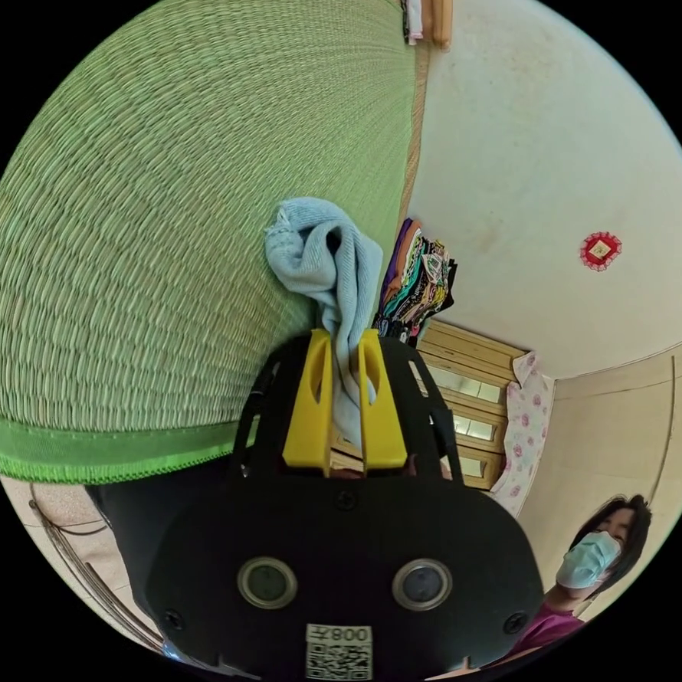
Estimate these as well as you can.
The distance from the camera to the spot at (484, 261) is 130.9 cm.
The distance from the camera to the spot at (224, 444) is 14.4 cm.
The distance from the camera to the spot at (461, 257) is 137.7 cm.
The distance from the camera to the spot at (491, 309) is 174.9 cm.
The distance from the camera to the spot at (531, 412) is 186.6 cm.
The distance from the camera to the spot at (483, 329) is 211.1 cm.
